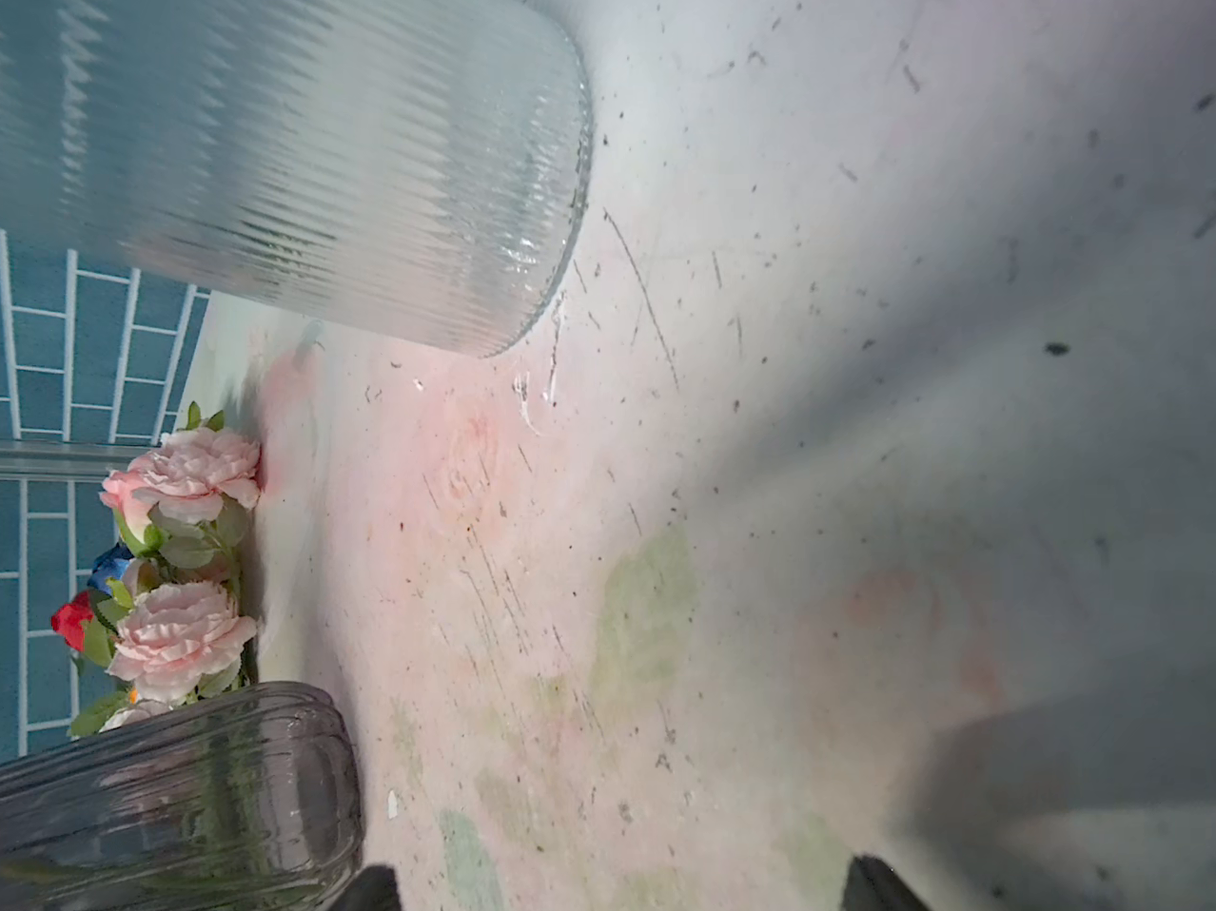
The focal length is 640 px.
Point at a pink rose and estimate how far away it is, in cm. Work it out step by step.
Location: (181, 637)
Edge pixels: (150, 591), (200, 679)
Size in the image = √((200 - 150)² + (679 - 591)²) = 101 px
True size ≈ 6.0 cm
Depth = focal length × true size / size in the image = 640 × 6.0 / 101 = 38.0 cm
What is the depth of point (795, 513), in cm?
11.9
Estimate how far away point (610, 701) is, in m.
0.16
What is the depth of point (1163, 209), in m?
0.08
